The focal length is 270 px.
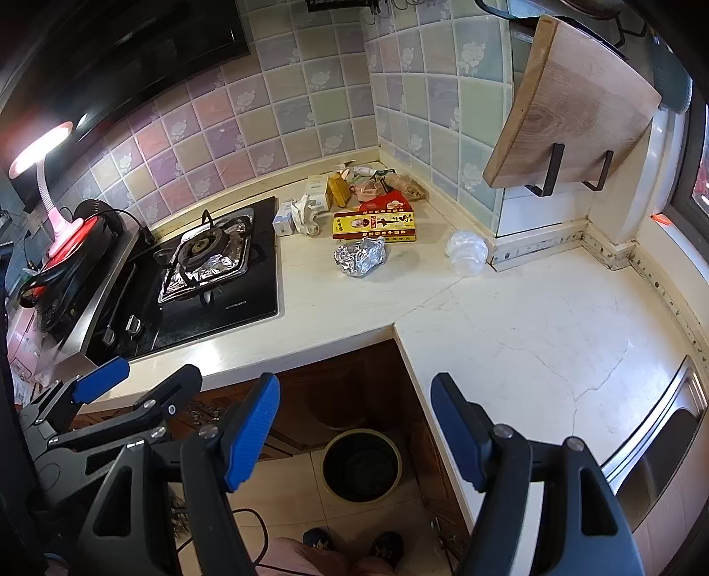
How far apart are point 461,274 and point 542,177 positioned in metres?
0.192

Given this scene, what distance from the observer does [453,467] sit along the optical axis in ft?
0.733

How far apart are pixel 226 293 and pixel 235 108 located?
498 mm

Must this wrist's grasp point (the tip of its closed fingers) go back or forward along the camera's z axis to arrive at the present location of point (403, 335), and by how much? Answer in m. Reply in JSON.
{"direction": "forward", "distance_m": 0.209}

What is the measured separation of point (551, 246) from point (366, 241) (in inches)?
13.54

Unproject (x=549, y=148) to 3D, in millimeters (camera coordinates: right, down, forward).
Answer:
(220, -176, 210)

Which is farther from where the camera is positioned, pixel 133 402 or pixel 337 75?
pixel 337 75

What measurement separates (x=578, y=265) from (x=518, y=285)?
16.1 cm

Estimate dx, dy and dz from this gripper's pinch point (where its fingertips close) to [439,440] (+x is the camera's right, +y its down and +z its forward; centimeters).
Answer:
(8.9, 11.1, 12.7)

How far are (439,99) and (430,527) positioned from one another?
117.4 cm

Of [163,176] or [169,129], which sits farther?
[163,176]

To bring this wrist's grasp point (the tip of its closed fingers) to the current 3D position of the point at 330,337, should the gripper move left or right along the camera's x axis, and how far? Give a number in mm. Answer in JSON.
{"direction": "left", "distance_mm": 34}

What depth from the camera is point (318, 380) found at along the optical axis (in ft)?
1.543

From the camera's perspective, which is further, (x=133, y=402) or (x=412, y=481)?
(x=412, y=481)

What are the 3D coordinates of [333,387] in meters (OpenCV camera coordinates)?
(-0.042, 0.162, 0.507)

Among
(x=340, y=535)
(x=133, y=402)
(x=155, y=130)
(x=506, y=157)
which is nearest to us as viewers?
(x=506, y=157)

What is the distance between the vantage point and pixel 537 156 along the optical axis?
0.734ft

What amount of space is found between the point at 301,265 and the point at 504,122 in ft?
1.261

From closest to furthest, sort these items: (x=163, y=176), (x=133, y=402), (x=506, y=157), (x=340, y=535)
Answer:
(x=506, y=157) → (x=133, y=402) → (x=163, y=176) → (x=340, y=535)

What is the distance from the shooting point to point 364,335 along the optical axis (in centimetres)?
35.6

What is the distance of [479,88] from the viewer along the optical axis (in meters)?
0.248

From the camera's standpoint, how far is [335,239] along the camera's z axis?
1.491 ft

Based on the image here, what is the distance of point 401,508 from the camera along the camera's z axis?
747mm

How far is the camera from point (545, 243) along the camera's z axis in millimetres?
386

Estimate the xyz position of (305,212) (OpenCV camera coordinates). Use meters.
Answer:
(-0.089, -0.163, 0.462)

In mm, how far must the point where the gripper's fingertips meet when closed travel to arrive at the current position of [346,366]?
327

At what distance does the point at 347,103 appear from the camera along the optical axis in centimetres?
58.4
